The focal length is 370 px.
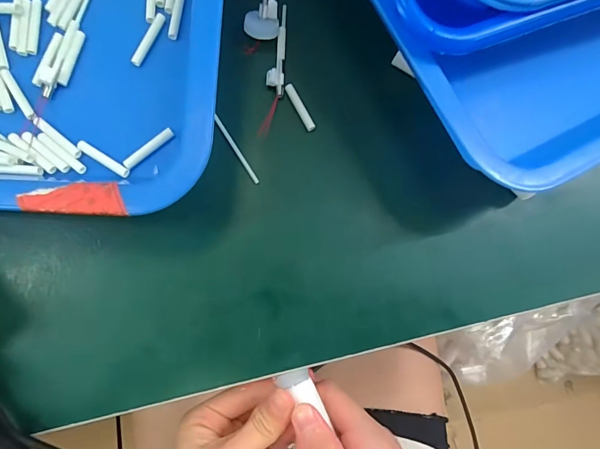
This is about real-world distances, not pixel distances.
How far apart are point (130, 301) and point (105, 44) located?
0.14 meters

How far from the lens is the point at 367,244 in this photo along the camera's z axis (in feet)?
0.73

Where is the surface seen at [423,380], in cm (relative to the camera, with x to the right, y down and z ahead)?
(14.0, 17.8, 42.9)

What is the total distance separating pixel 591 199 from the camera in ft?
0.81

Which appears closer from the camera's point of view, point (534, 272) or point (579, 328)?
point (534, 272)

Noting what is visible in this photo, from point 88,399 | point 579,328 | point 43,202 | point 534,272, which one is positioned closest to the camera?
point 43,202

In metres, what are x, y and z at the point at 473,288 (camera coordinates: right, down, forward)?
(0.104, 0.039, 0.231)

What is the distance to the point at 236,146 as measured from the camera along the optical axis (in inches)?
8.79

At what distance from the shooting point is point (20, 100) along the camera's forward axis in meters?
0.20

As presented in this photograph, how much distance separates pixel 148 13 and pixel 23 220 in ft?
0.44

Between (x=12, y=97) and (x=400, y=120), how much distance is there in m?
0.22

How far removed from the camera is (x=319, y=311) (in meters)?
0.22

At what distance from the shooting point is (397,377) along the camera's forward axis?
421 mm

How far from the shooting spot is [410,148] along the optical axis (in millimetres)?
236

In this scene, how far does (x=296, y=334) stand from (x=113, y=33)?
0.643 ft

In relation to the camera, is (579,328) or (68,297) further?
(579,328)

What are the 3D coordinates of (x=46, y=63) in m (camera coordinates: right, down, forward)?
(-0.135, -0.086, 0.195)

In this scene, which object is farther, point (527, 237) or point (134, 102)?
point (527, 237)

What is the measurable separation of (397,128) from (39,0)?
0.22m

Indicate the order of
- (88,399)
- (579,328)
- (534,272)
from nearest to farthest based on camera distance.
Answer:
(88,399) < (534,272) < (579,328)

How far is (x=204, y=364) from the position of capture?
0.675ft

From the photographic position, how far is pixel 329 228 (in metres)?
0.22

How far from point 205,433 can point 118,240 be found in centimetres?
12.4
